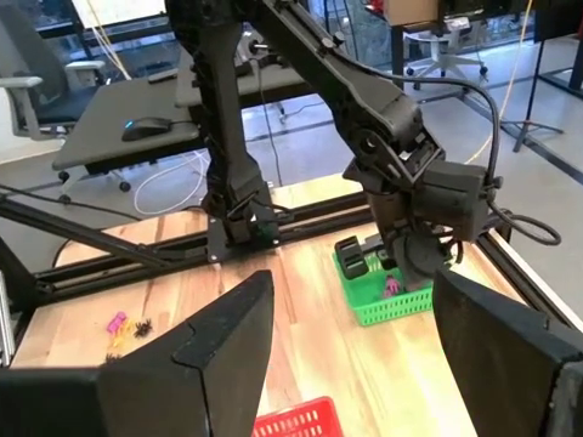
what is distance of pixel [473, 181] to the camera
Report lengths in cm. The camera is 36.3 centimetres from pixel [473, 181].
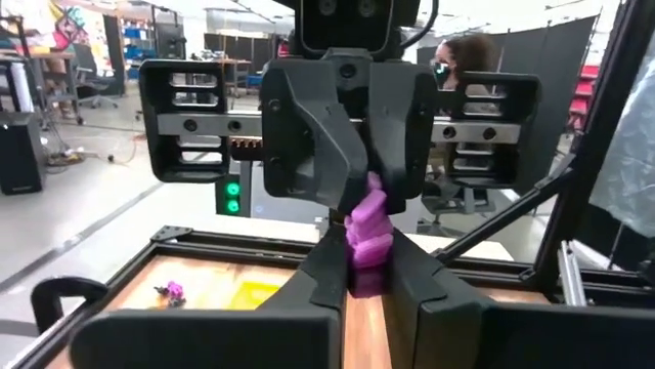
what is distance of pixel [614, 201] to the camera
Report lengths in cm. The camera is 213.1 centimetres from pixel [614, 201].
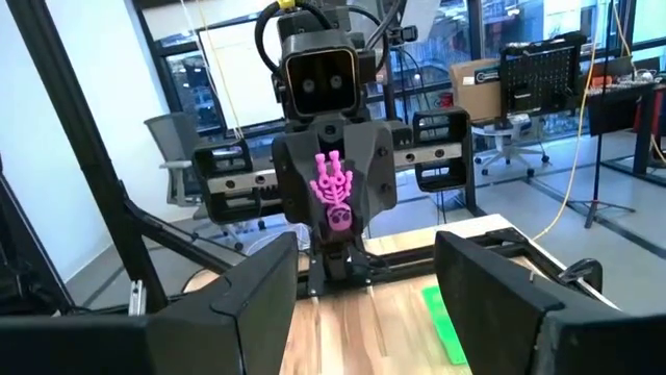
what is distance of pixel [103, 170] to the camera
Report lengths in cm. The camera is 55.6 centimetres from pixel [103, 170].
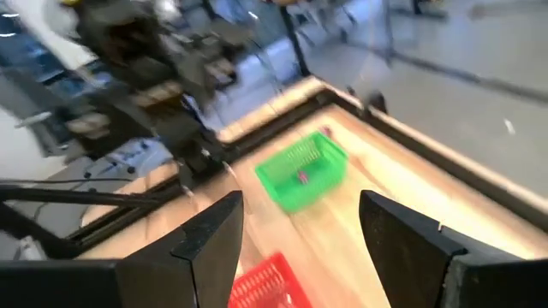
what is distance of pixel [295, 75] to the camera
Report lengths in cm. The camera is 283.1 centimetres from pixel [295, 75].
